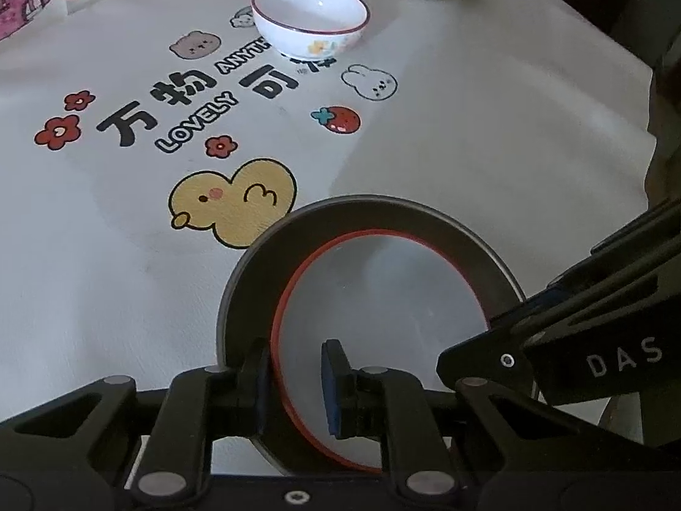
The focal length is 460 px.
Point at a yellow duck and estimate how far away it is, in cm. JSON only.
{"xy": [242, 204], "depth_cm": 24.7}
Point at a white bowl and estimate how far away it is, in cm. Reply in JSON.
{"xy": [304, 3], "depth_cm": 33.6}
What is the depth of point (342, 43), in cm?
30.3
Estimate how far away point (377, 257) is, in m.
0.176
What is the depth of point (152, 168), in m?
0.253
